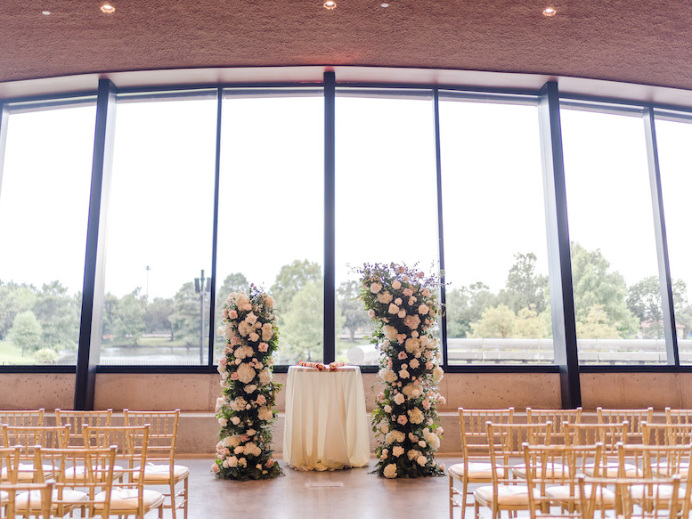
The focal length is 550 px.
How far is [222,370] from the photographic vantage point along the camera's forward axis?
5.28 metres

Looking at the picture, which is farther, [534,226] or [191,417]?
[534,226]

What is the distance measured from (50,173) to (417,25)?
5.16 metres

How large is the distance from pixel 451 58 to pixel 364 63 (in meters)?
1.07

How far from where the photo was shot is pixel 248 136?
24.6 feet

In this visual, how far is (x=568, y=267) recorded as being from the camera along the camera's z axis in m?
7.20

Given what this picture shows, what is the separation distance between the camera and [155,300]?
7128mm

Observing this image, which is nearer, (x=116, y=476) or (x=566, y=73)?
(x=116, y=476)

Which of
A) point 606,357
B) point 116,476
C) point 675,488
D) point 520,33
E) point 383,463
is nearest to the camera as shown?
point 675,488

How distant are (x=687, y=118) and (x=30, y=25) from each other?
8.63 meters

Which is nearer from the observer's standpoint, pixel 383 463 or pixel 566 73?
pixel 383 463

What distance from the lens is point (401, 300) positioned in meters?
5.36

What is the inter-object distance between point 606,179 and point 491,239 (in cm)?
189

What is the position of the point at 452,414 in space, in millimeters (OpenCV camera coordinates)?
(1277, 1855, 6656)

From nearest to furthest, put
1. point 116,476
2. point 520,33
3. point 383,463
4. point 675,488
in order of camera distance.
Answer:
point 675,488
point 116,476
point 383,463
point 520,33

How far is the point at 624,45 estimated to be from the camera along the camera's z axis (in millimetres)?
6413

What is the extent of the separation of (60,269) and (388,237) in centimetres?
435

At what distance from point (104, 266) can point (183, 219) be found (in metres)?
1.19

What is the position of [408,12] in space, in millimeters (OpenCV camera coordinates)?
(651, -2581, 5807)

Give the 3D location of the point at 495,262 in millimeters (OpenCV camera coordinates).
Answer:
(1988, 36, 7409)

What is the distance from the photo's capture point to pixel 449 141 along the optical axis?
7.64 metres

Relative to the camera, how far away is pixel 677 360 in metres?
7.41

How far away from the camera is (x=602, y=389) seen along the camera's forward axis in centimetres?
721
